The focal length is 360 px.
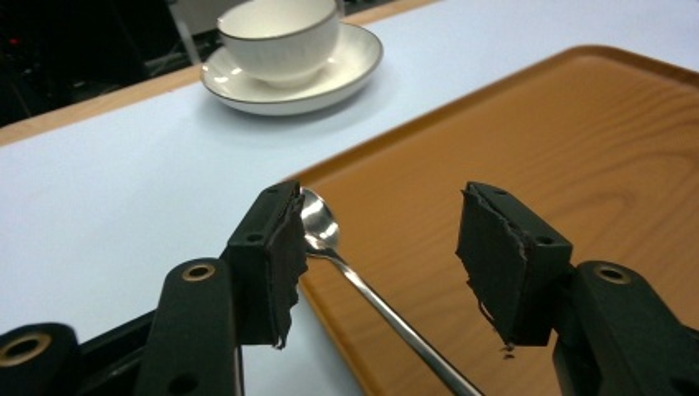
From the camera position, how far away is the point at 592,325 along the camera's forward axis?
0.06 m

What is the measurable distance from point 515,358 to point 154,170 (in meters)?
0.30

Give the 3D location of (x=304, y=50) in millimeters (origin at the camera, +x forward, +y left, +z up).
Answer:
(312, 40, 129)

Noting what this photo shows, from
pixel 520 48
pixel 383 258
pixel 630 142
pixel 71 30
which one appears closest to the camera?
pixel 383 258

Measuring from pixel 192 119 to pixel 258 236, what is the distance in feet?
1.05

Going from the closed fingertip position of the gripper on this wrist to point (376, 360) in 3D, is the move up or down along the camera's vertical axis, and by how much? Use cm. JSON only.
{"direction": "down", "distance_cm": 7.3}

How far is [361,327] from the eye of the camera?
0.19 meters

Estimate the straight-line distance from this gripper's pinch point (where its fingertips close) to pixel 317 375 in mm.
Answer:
104

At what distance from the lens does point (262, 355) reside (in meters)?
0.18

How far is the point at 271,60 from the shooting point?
1.025 ft

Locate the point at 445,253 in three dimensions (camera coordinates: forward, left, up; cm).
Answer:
(21.7, -5.8, -3.3)

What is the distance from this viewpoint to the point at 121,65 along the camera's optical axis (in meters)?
1.51

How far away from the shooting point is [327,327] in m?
0.18

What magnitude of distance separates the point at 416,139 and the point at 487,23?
0.865 feet

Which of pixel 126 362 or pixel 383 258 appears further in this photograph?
pixel 383 258

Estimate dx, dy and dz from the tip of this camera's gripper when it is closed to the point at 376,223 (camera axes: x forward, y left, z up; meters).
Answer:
(0.124, -0.008, -0.009)

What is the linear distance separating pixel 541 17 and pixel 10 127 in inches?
25.95

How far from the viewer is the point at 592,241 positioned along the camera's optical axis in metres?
0.21

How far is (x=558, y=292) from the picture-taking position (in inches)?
2.95

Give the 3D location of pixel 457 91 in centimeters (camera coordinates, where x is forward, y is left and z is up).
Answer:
(34.8, -10.5, 10.4)

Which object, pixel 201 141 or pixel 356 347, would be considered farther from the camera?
pixel 201 141

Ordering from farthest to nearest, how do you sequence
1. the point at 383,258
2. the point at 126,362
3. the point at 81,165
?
the point at 81,165 → the point at 383,258 → the point at 126,362

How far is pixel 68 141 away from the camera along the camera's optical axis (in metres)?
0.35

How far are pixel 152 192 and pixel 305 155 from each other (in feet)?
0.41

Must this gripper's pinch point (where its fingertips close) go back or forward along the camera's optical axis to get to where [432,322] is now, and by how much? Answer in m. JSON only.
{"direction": "forward", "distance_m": 0.074}

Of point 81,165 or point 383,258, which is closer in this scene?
point 383,258

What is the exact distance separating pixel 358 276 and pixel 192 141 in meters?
0.21
